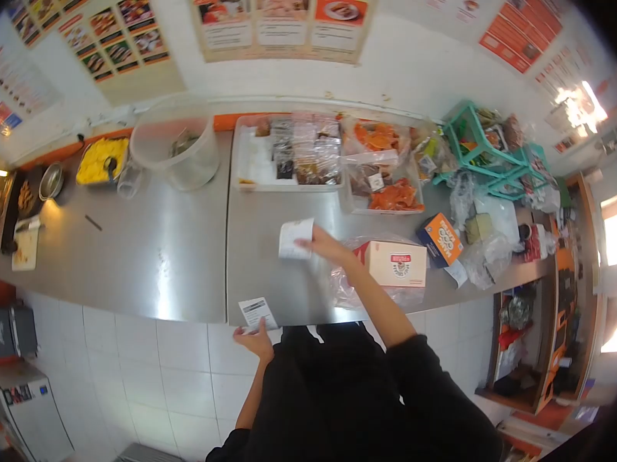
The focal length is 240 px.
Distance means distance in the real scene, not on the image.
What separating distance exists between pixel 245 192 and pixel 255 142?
7.60 inches

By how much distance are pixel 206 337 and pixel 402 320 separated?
136.7cm

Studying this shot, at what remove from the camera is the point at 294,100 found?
2.247ft

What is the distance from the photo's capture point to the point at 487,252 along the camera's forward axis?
769 millimetres

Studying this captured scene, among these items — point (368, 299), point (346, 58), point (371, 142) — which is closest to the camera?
point (368, 299)

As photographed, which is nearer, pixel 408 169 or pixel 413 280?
pixel 413 280

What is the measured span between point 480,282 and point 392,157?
23.62 inches

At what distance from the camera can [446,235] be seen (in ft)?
2.470

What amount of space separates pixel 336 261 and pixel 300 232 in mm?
117

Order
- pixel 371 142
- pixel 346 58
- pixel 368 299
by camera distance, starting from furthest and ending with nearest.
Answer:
pixel 371 142, pixel 346 58, pixel 368 299

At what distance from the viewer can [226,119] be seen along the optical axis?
2.451 ft

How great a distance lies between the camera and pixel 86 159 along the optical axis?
2.023 feet

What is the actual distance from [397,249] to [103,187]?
5.017 feet

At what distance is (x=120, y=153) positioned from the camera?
0.653 metres

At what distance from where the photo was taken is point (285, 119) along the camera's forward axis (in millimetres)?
770

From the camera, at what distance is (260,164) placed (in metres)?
0.780

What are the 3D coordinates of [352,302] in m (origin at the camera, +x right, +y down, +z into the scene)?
(0.124, 0.199, 0.639)

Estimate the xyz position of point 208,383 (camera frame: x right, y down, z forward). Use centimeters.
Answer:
(-66.1, 104.9, 126.3)

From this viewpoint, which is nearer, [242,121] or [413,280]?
[413,280]

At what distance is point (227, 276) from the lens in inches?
27.44

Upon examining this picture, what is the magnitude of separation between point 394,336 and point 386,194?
519 millimetres

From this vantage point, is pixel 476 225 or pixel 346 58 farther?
pixel 476 225

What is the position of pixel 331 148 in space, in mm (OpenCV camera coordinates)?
(80, -278, 768)
